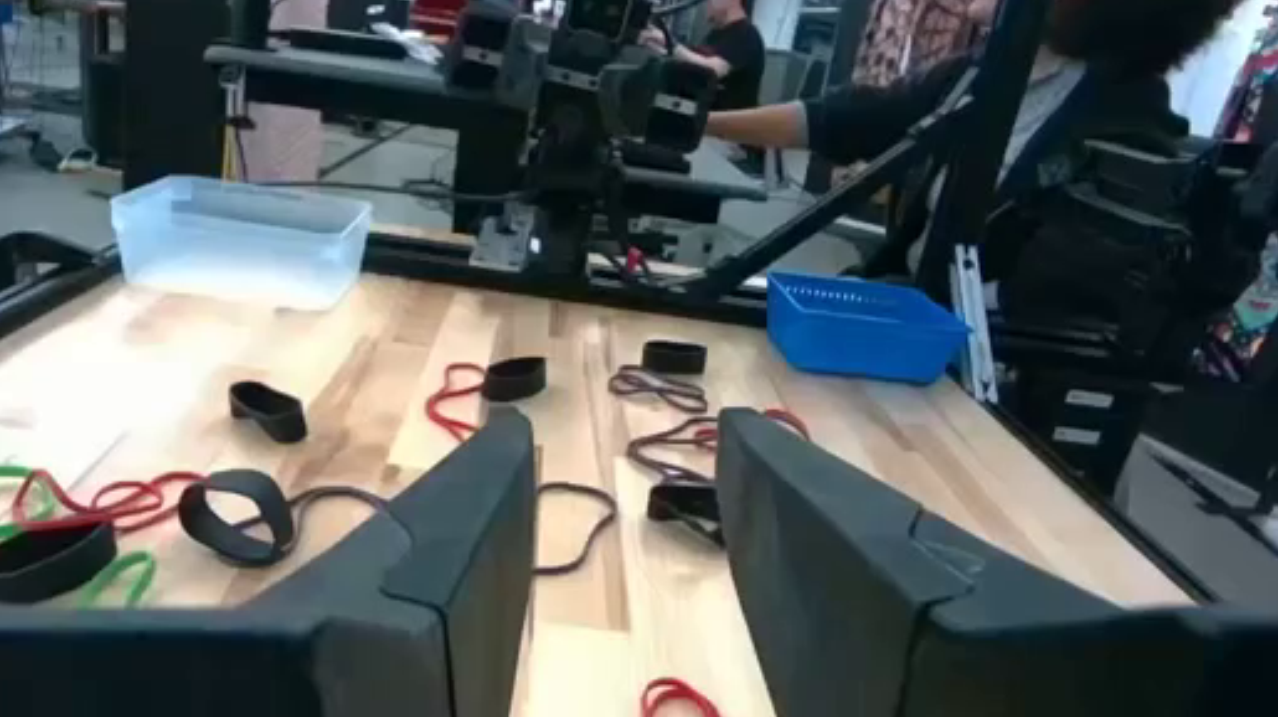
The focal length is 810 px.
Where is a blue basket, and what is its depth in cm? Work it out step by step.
Position in the image: (854, 328)
Opposite edges: (770, 318), (963, 339)
Apparent span = √((963 − 770)² + (339 − 318)²) = 194 px
Actual span ≈ 15.4 cm
Depth = focal length × actual span ÷ apparent span = 810 × 15.4 ÷ 194 = 64.3 cm
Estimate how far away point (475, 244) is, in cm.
81.5
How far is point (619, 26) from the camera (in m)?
0.579
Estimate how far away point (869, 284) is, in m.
0.755
